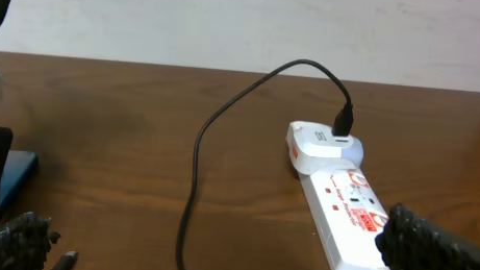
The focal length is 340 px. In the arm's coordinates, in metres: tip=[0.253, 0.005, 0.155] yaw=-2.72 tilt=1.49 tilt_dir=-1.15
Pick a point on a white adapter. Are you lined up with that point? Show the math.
White adapter: at (350, 217)
Going straight down, the gripper lands: below the image
Offset right in the image ~ 0.131 m
Offset up in the image ~ 0.151 m
Image right, in the arm's axes = (cos(yaw), sin(yaw)) = (cos(-2.72), sin(-2.72)) = (-0.912, -0.409)
Image up, in the arm's axes = (-sin(yaw), cos(yaw)) = (0.409, -0.912)
Move = offset right * image right + offset up * image up = 0.131 * (-0.912, -0.409) + 0.151 * (0.409, -0.912) = (-0.058, -0.191) m
Target = tip + move = (0.253, 0.005) + (-0.058, -0.191) = (0.195, -0.186) m
Length of the move = sqrt((-0.058)**2 + (-0.191)**2) = 0.200 m
Lined up (within 0.02 m)? 0.200 >= 0.02, so no
